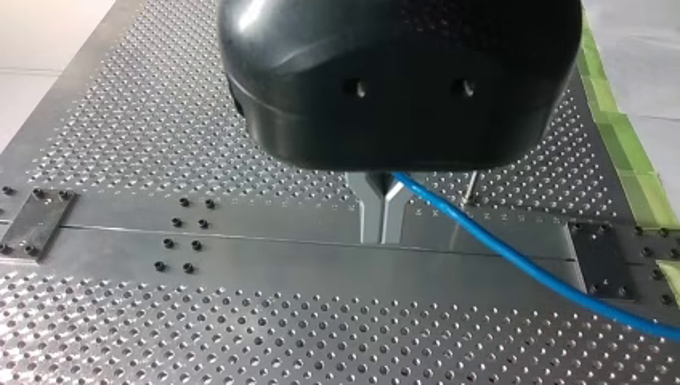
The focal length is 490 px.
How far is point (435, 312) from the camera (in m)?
0.491
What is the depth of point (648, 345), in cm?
47.2
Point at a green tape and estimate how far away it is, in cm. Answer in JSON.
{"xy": [643, 188], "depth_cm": 60.8}
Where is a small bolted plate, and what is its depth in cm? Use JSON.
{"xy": [24, 244], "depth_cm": 52.7}
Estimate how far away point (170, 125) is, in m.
0.666
